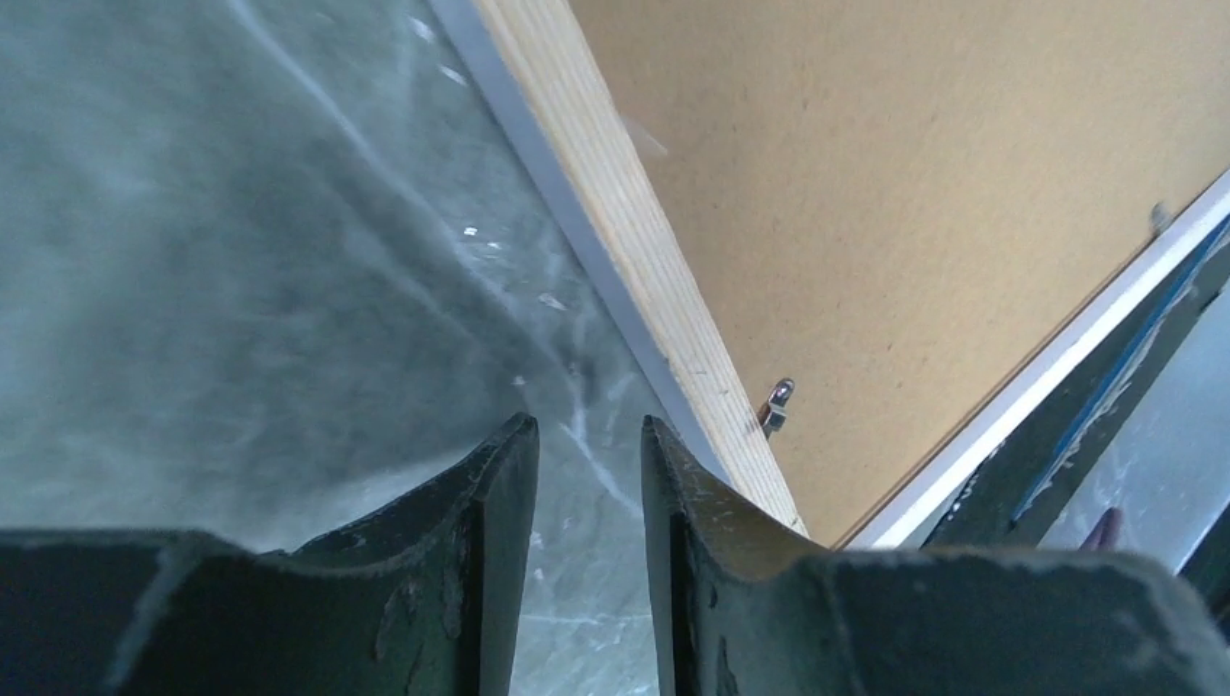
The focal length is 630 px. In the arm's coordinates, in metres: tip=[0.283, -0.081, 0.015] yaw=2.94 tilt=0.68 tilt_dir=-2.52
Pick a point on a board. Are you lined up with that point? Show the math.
Board: pixel (915, 158)
Spot straight below the gripper: (566, 403)
Error right in the image ≈ 0.116 m
Error up in the image ≈ 0.055 m
Image right, in the arm's axes = (cos(yaw), sin(yaw)) = (cos(2.94), sin(2.94)) = (-0.980, 0.200)
Image up, in the arm's axes = (-sin(yaw), cos(yaw)) = (-0.200, -0.980)
Move = error right · image right + error up · image up = 0.116 · (-0.980, 0.200) + 0.055 · (-0.200, -0.980) = (-0.125, -0.031) m
Target = tip + move = (0.283, -0.081) + (-0.125, -0.031) = (0.158, -0.112) m
Distance to move = √((-0.125)² + (-0.031)²) = 0.129 m
Lined up (within 0.02 m)? 0.129 ≥ 0.02, so no
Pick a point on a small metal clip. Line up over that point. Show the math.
Small metal clip: pixel (770, 413)
Spot straight below the gripper: (566, 403)
Error right in the image ≈ 0.069 m
Error up in the image ≈ -0.020 m
Image right, in the arm's axes = (cos(yaw), sin(yaw)) = (cos(2.94), sin(2.94)) = (-0.980, 0.200)
Image up, in the arm's axes = (-sin(yaw), cos(yaw)) = (-0.200, -0.980)
Move = error right · image right + error up · image up = 0.069 · (-0.980, 0.200) + (-0.020) · (-0.200, -0.980) = (-0.064, 0.033) m
Target = tip + move = (0.283, -0.081) + (-0.064, 0.033) = (0.219, -0.048) m
Distance to move = √((-0.064)² + 0.033²) = 0.072 m
Already lined up (within 0.02 m)? 0.072 ≥ 0.02, so no
